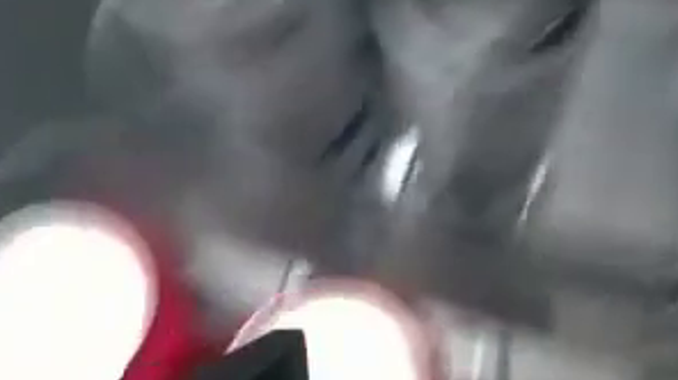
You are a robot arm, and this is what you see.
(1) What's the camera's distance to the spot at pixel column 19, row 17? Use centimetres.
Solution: Close to 40.4 cm.
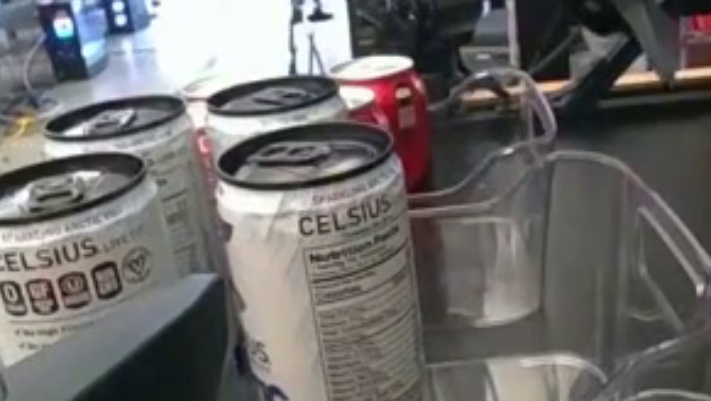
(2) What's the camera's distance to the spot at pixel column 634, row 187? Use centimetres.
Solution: Close to 33.4 cm.
